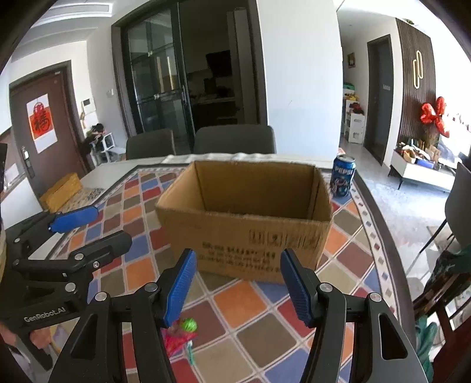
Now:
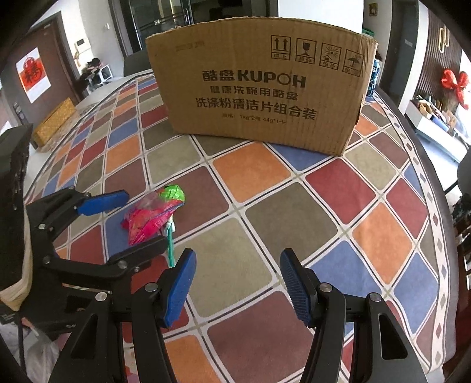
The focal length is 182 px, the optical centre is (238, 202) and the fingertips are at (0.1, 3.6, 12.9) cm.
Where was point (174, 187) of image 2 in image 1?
[190, 320]
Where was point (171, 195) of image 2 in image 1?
[188, 327]
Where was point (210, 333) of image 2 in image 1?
out of view
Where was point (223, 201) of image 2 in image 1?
[222, 327]
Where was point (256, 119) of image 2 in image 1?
[242, 270]
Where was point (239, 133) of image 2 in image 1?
[231, 275]
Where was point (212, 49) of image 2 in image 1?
[207, 232]
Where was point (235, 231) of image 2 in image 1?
[230, 347]
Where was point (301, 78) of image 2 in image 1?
[272, 253]
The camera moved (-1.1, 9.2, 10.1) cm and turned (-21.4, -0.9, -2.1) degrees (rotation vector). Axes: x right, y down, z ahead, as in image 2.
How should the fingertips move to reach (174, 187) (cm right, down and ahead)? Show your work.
Same point in image 1: (190, 320)
Lens distortion: too large to triangulate
Estimated depth ≈ 16.2 cm
Right of the camera ≈ -6.0 cm
Down from the camera ≈ -1.5 cm
Offset = (right, down, depth) - fingertips = (-6.0, -1.5, 16.2) - (0.1, 3.6, 12.9) = (-6.1, -5.1, 3.3) cm
Between the fingers? no
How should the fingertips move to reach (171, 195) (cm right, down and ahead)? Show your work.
Same point in image 1: (188, 327)
Lens distortion: too large to triangulate
Estimated depth ≈ 15.7 cm
Right of the camera ≈ -6.0 cm
Down from the camera ≈ -0.7 cm
Offset = (right, down, depth) - fingertips = (-6.0, -0.7, 15.7) - (0.1, 3.6, 12.9) = (-6.1, -4.3, 2.8) cm
Between the fingers? no
